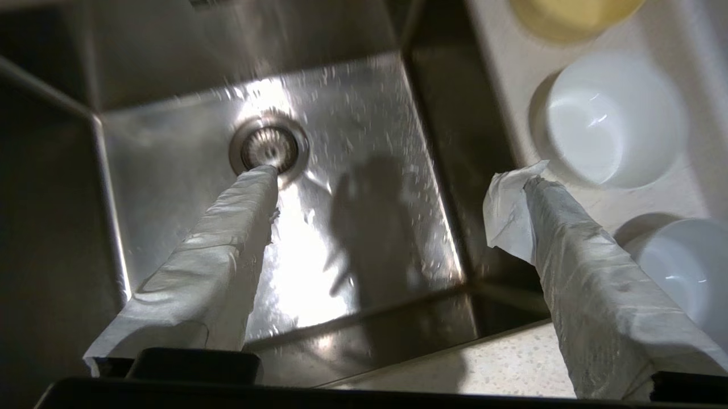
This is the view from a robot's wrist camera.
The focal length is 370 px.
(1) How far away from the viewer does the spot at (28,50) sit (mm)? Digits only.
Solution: 404
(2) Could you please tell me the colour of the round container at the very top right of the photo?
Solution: It is yellow.
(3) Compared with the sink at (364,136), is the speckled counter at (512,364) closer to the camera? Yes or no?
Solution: yes
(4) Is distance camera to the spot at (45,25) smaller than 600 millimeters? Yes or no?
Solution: yes
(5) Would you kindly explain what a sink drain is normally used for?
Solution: It is normally used to let water flow out of the sink.
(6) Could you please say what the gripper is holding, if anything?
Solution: Nothing, it's empty.
